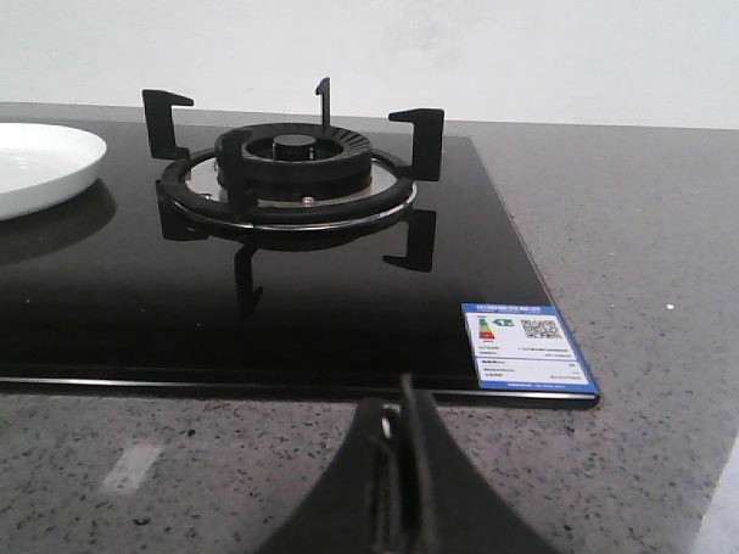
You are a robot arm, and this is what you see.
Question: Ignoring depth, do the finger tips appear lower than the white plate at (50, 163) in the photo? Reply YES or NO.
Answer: YES

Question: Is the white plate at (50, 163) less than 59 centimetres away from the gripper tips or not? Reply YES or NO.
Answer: YES

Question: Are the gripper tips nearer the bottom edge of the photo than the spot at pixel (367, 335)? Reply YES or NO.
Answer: YES

